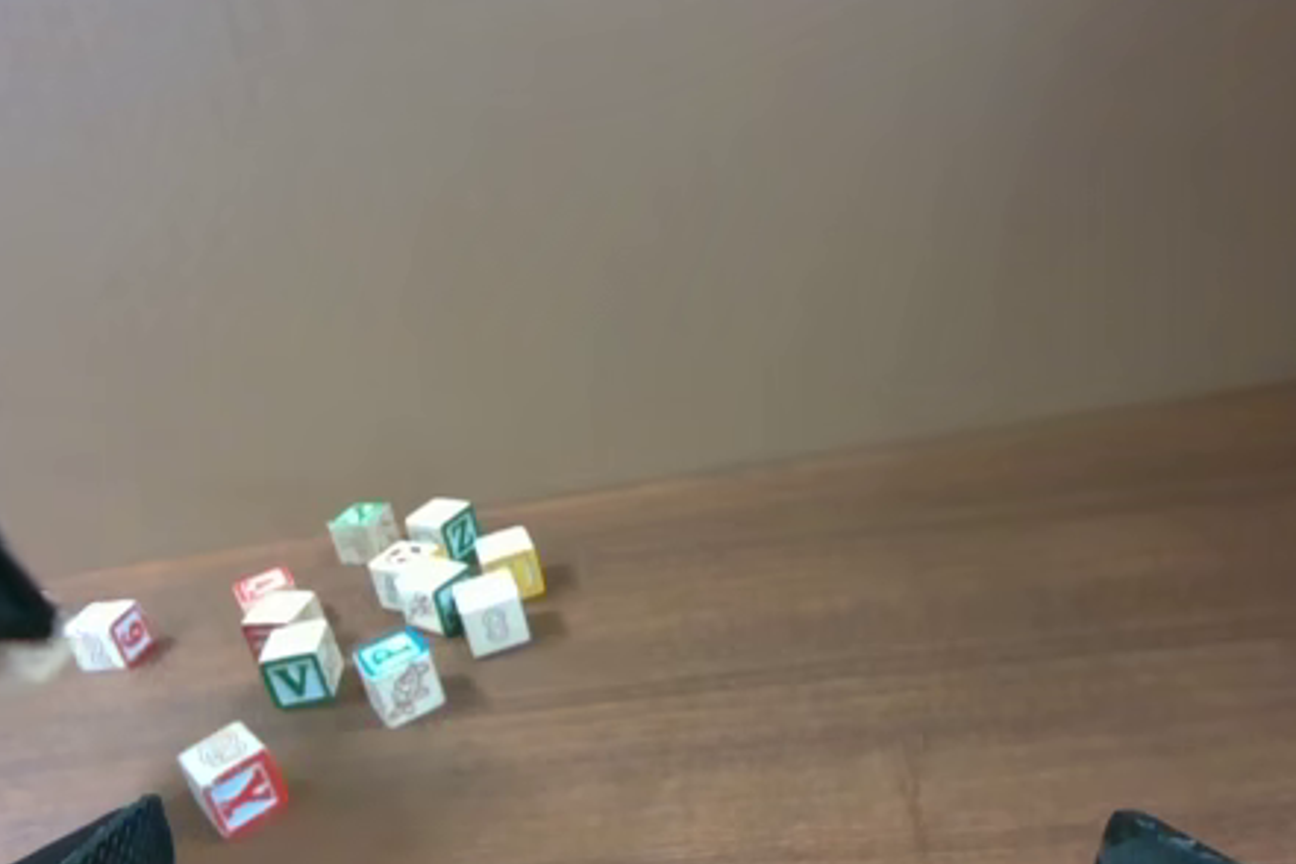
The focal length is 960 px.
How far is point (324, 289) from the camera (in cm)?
59.4
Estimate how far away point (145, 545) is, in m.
0.683
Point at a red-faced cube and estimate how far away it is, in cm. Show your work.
Location: (233, 774)
Edges: (209, 736), (259, 822)
Apparent size = sqrt((259 - 209)^2 + (822 - 736)^2) = 99 px
Physical size ≈ 4.1 cm
Distance from the camera = focal length * physical size / apparent size = 960 * 4.1 / 99 = 39.8 cm
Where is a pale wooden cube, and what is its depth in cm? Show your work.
Location: (395, 668)
Edges: (385, 639), (417, 718)
Apparent size = sqrt((417 - 385)^2 + (718 - 639)^2) = 85 px
Physical size ≈ 3.9 cm
Distance from the camera = focal length * physical size / apparent size = 960 * 3.9 / 85 = 44.0 cm
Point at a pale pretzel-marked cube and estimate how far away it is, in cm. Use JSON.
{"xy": [506, 551], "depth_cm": 51.5}
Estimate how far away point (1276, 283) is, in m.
0.572
